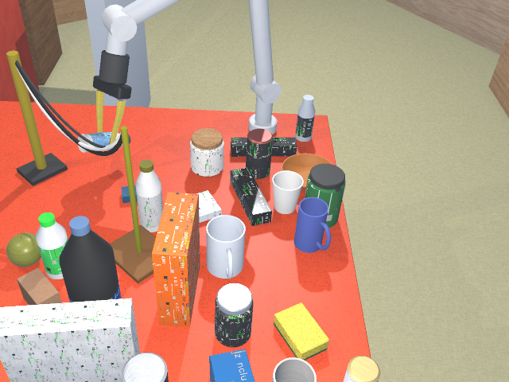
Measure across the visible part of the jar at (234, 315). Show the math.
Actual size ≈ 6.8 cm
Edge pixels: (215, 315), (251, 315)
Apparent size = 251 − 215 = 36 px
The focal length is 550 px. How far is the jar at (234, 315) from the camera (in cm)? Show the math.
Distance from the camera = focal length × actual size ÷ apparent size = 550 × 6.8 ÷ 36 = 103.9 cm
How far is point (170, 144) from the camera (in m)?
1.551
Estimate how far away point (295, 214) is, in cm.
135.8
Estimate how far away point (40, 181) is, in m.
1.394
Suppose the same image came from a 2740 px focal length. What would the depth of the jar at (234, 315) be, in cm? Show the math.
Distance from the camera = focal length × actual size ÷ apparent size = 2740 × 6.8 ÷ 36 = 517.6 cm
